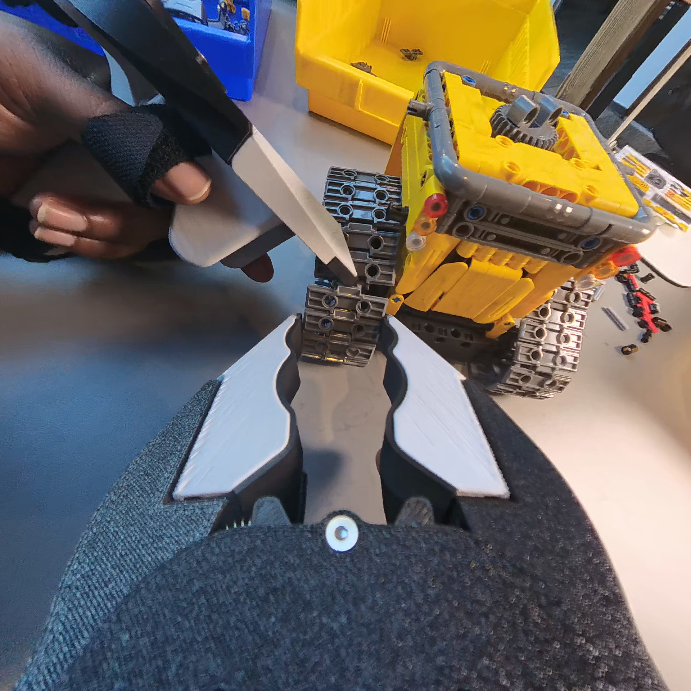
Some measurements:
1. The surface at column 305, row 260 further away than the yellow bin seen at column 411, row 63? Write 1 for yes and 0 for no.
0
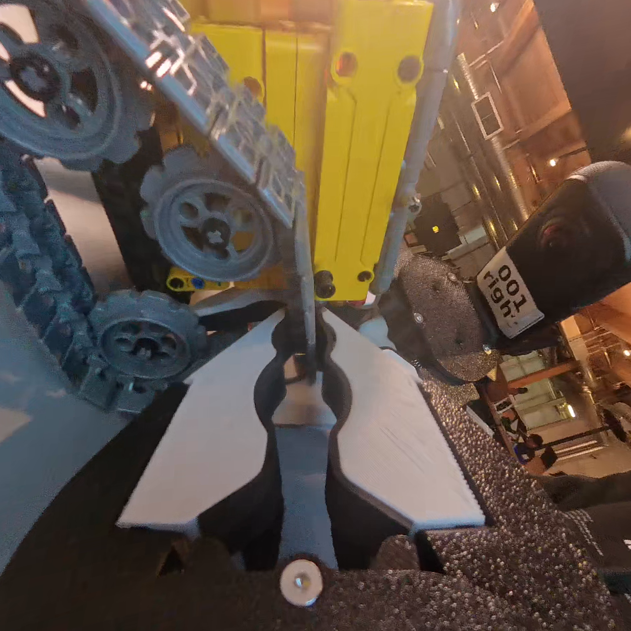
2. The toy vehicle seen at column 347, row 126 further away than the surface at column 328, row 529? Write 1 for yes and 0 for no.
0
